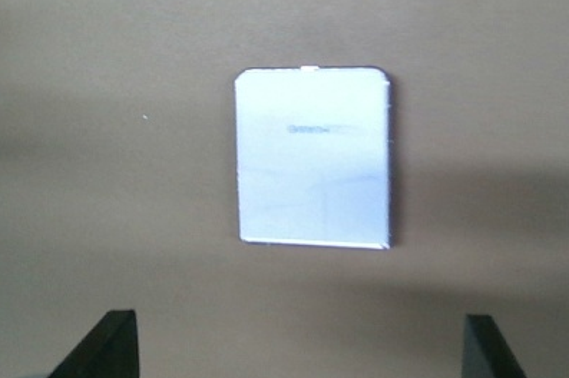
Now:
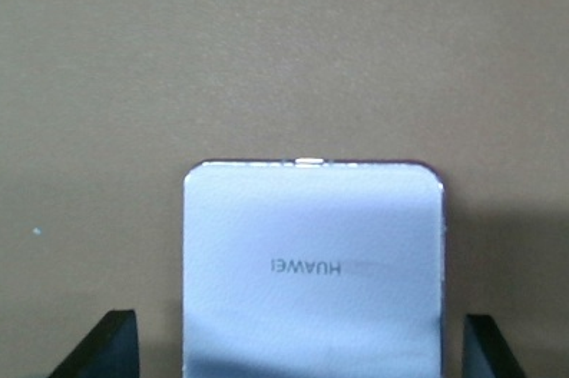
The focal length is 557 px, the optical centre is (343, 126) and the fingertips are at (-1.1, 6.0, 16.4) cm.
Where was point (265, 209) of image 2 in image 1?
[283, 95]
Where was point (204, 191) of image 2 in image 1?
[246, 85]
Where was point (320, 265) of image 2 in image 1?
[317, 128]
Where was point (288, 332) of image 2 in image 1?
[299, 168]
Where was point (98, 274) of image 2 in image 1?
[184, 142]
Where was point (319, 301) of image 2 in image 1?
[316, 149]
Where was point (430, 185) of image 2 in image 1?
[380, 79]
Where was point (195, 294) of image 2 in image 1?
[244, 147]
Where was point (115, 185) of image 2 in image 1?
[191, 87]
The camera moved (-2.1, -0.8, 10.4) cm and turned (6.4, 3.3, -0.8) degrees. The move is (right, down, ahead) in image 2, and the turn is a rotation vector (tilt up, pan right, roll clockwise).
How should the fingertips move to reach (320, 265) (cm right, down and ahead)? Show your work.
In image 1: (317, 128)
Lens distortion: small
Without the rotation = (317, 128) rotated by (-6.4, -3.3, 0.8) degrees = (284, 190)
Parallax in y = 190 - 265 = -75 px
Pixels from centre = 190 - 126 = 64 px
Depth = (focal length * move down - pixels from centre * move ahead) / parallax = (557 * (-0.8) - 64 * 10.4) / (-75) = (-445.6 - 665.6) / (-75) = -1111.2 / (-75) = 14.8 cm
Right of the camera = (x - centre x) * depth / focal length = (320 - 343) * 14.8 / 557 = -0.6 cm
Down from the camera = (y - centre y) * depth / focal length = (265 - 126) * 14.8 / 557 = 3.7 cm
Offset = (right, down, depth) - fingertips = (-0.6, 3.7, 14.8) - (-1.1, 6.0, 16.4) = (0.5, -2.3, -1.6) cm
Would closing now pinch that exact spot? no
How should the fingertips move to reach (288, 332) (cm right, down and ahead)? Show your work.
In image 1: (299, 168)
Lens distortion: small
Without the rotation = (299, 168) rotated by (-6.4, -3.3, 0.8) degrees = (265, 231)
Parallax in y = 231 - 332 = -101 px
Pixels from centre = 231 - 126 = 105 px
Depth = (focal length * move down - pixels from centre * move ahead) / parallax = (557 * (-0.8) - 105 * 10.4) / (-101) = (-445.6 - 1092) / (-101) = -1537.6 / (-101) = 15.2 cm
Right of the camera = (x - centre x) * depth / focal length = (288 - 343) * 15.2 / 557 = -1.5 cm
Down from the camera = (y - centre y) * depth / focal length = (332 - 126) * 15.2 / 557 = 5.6 cm
Offset = (right, down, depth) - fingertips = (-1.5, 5.6, 15.2) - (-1.1, 6.0, 16.4) = (-0.4, -0.4, -1.2) cm
Would closing now pinch that exact spot? yes
